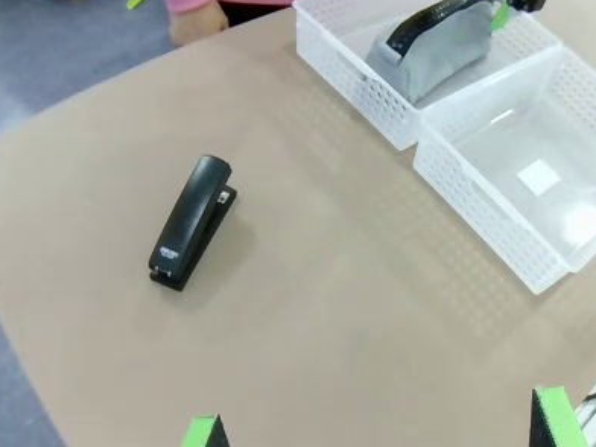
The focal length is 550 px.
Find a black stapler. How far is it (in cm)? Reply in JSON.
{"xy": [204, 201], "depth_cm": 46.7}
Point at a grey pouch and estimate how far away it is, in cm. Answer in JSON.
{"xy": [444, 47], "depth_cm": 62.8}
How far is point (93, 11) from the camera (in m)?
1.986
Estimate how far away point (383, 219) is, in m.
0.550
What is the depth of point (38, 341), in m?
0.436
